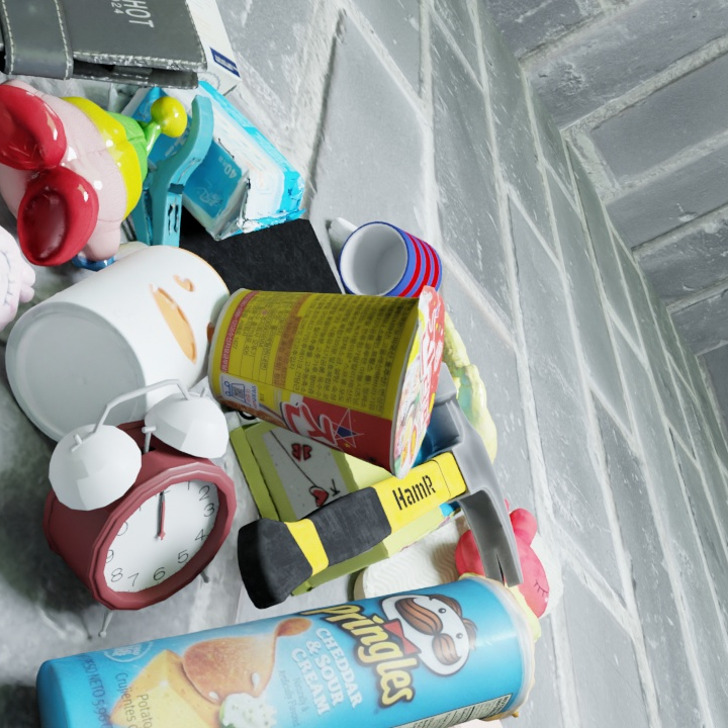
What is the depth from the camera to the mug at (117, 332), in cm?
49.6
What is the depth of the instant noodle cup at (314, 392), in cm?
51.1
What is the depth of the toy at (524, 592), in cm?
71.8
